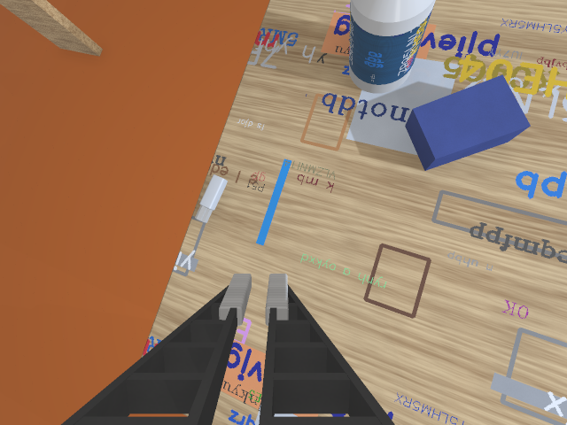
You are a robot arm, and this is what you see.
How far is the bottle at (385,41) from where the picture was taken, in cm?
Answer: 22.0 centimeters
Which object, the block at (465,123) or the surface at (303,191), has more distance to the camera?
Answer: the surface at (303,191)
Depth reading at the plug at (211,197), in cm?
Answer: 29.7 centimeters
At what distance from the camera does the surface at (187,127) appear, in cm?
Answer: 122.3 centimeters
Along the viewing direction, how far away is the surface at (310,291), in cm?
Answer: 27.4 centimeters
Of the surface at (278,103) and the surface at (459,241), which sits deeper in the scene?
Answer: the surface at (278,103)
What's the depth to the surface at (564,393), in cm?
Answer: 22.3 centimeters
